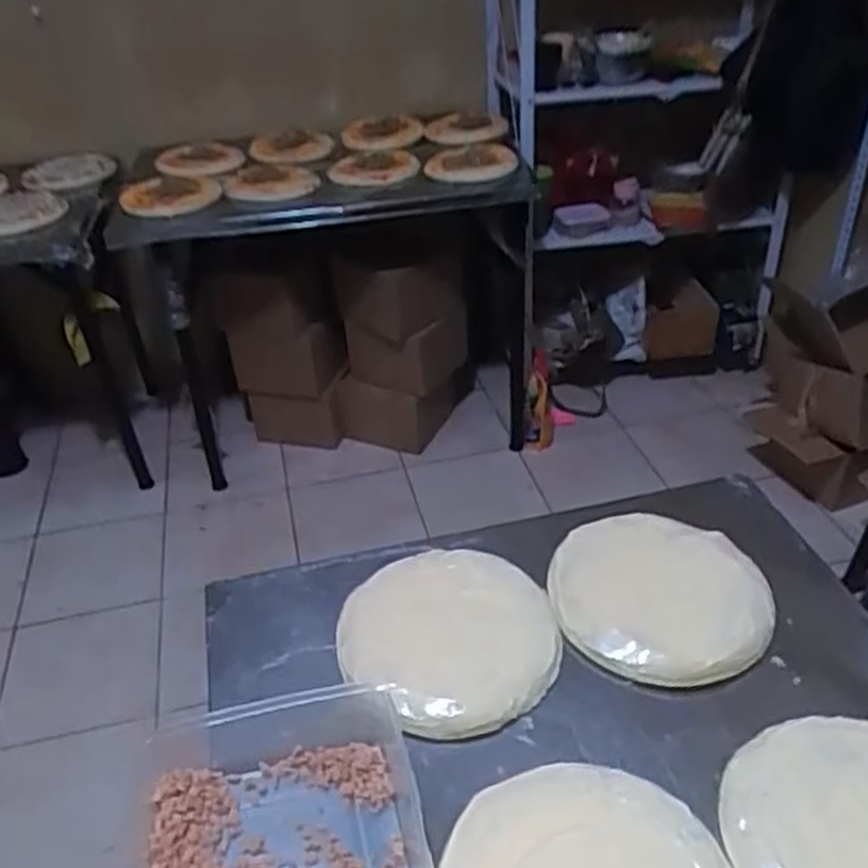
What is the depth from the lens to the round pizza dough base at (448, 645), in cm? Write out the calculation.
Opposite edges: (336, 645), (562, 645)
Real size parallel to the image plane ~ 20.4 cm
Size in the image = 562 - 336 = 226 px
Focal length ~ 820 px
Distance = focal length * real size / size in the image = 820 * 20.4 / 226 = 74.0 cm
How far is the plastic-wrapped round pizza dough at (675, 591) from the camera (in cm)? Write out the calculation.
Opposite edges: (549, 599), (774, 599)
Real size parallel to the image plane ~ 21.1 cm
Size in the image = 774 - 549 = 225 px
Distance = focal length * real size / size in the image = 820 * 21.1 / 225 = 76.9 cm
